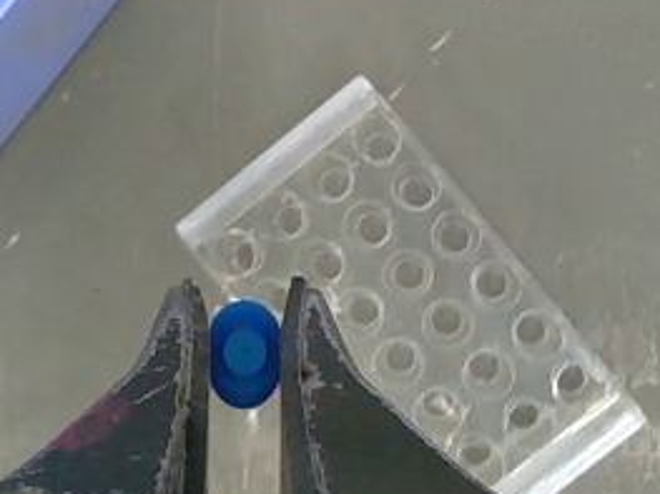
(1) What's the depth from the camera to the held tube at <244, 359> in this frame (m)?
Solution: 0.118 m.
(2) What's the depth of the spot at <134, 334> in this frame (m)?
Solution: 0.341 m.
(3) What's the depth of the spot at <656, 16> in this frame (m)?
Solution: 0.325 m.
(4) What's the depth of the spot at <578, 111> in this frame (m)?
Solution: 0.327 m.
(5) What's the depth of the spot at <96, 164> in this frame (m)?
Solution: 0.343 m.
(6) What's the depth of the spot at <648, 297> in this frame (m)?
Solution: 0.325 m.
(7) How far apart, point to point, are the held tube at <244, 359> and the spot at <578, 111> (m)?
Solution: 0.236 m.
